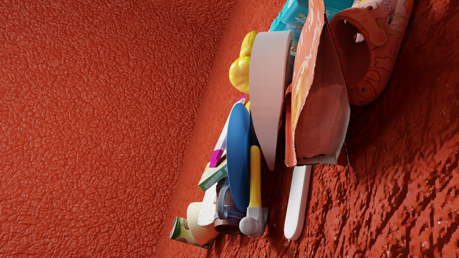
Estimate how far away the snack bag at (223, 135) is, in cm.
81.6
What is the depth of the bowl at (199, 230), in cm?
91.0
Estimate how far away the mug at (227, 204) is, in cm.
74.4
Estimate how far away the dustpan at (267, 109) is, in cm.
61.6
